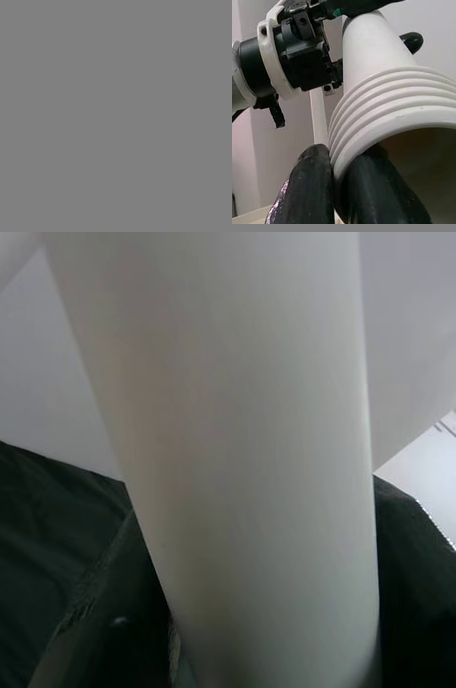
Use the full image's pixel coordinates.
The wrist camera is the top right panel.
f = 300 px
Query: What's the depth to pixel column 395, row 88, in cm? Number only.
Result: 8.6
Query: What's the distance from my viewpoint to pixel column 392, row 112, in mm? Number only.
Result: 76
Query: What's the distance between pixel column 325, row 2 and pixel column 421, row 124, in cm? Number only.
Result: 15.7
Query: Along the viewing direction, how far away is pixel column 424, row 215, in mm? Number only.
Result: 64
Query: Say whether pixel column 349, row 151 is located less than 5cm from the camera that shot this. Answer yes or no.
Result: No
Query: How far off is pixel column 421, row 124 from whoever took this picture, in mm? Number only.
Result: 73
